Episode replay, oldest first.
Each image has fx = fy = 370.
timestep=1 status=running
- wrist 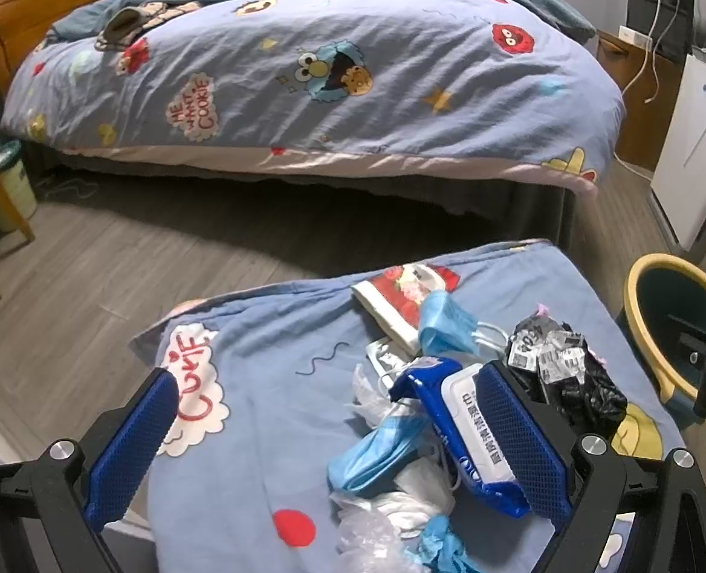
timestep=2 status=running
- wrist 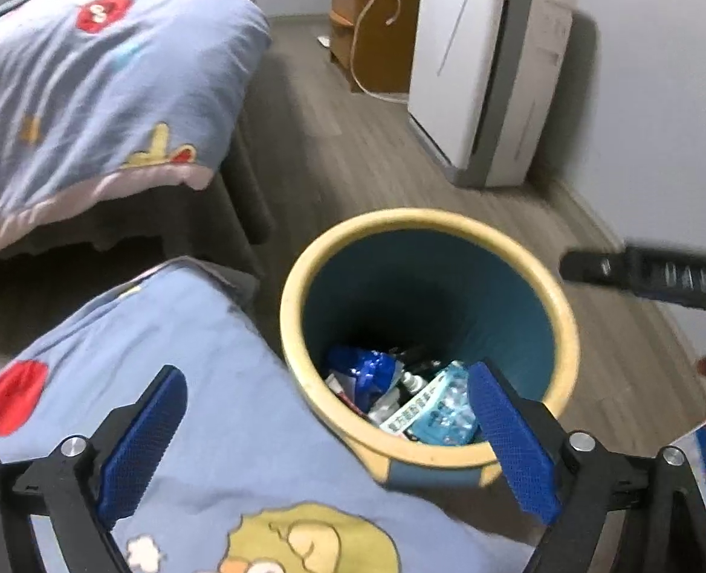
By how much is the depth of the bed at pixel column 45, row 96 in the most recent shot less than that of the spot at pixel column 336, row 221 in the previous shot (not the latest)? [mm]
608 mm
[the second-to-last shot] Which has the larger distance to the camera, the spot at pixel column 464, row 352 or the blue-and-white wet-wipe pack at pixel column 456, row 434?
The spot at pixel column 464, row 352
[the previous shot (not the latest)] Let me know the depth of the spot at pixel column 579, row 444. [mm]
69 mm
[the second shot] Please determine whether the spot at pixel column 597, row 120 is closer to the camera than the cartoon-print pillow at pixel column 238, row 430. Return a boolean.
False
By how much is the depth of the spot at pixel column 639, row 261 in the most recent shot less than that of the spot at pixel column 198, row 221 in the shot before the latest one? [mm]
799 mm
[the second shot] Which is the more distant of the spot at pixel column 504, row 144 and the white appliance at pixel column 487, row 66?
The spot at pixel column 504, row 144
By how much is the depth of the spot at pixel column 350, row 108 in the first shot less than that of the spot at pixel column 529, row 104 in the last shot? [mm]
140 mm
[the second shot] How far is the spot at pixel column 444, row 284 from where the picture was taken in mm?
428 mm
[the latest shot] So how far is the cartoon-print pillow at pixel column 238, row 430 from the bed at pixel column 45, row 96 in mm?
439 mm
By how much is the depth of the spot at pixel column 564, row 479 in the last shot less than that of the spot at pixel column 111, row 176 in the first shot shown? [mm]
1059 mm
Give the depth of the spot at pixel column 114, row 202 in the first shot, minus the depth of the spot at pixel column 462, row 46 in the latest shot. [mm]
308 mm
